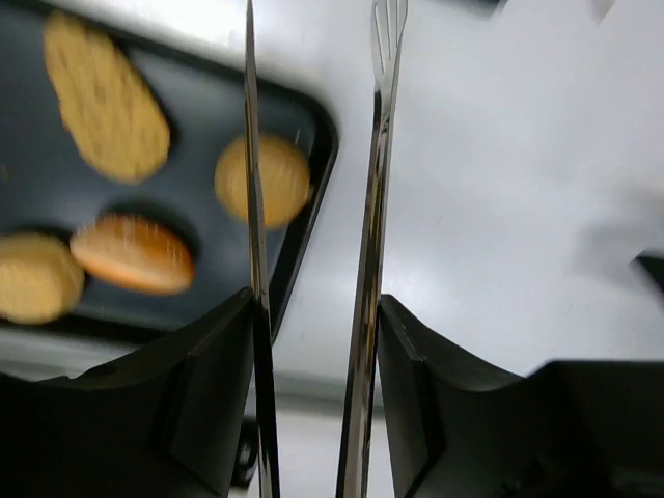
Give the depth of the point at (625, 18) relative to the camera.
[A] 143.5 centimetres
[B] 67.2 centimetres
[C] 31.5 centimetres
C

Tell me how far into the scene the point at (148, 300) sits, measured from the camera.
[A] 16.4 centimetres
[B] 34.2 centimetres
B

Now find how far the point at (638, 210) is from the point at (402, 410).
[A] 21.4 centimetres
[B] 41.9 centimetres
B

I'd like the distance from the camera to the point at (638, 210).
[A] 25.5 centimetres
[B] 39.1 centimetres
B

